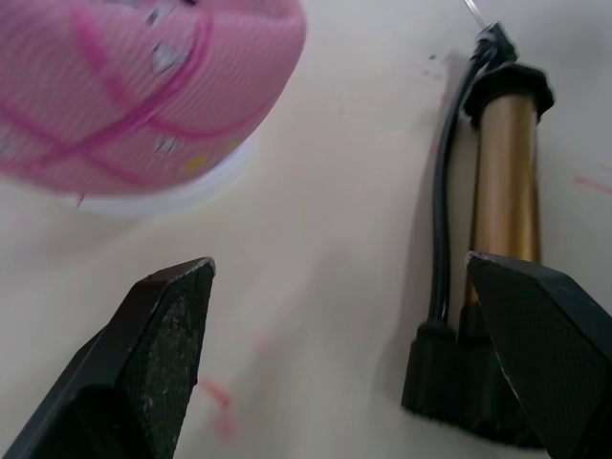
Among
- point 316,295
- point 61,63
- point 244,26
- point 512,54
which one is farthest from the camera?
point 512,54

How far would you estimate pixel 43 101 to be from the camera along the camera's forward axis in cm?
8.8

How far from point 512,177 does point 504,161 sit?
0.034ft

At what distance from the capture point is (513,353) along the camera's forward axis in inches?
3.12

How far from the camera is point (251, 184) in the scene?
17.7cm

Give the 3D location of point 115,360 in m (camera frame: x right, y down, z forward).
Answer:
(-0.029, 0.020, 0.057)

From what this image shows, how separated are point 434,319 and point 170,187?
123 millimetres

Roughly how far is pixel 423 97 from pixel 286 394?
0.19 m

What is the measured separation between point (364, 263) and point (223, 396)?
0.239 feet

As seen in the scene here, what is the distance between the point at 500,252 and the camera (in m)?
0.15

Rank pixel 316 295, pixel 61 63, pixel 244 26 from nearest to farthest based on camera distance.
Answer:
pixel 61 63 < pixel 244 26 < pixel 316 295

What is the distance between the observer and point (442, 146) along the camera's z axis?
0.20 m

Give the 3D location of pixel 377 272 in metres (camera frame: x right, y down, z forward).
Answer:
(0.028, 0.017, 0.153)

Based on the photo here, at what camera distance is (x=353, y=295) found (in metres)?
0.15

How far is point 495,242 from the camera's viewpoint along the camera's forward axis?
15.9 cm

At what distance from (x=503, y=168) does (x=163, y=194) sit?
0.16 meters

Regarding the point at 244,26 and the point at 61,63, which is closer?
the point at 61,63

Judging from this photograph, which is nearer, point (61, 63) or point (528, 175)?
point (61, 63)

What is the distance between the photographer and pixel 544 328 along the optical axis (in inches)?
2.74

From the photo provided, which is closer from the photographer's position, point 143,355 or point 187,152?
point 143,355

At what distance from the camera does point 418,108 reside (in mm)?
220

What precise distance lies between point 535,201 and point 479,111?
68 mm

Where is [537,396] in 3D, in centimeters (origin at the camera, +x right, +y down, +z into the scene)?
(4.4, 3.2, 7.2)
